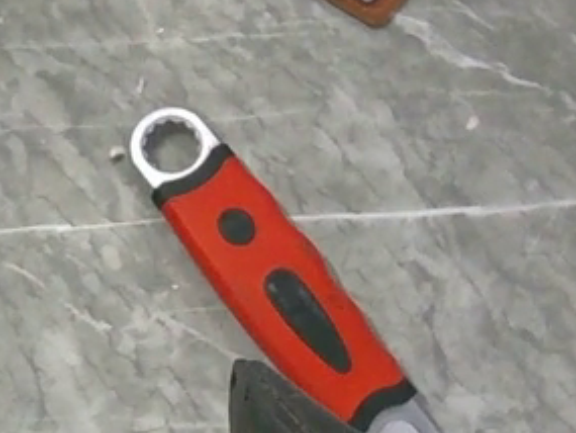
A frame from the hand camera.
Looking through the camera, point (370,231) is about 33.1 cm away.
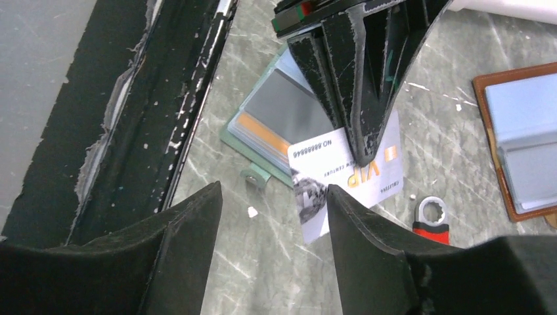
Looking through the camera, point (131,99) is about 26.3 cm away.
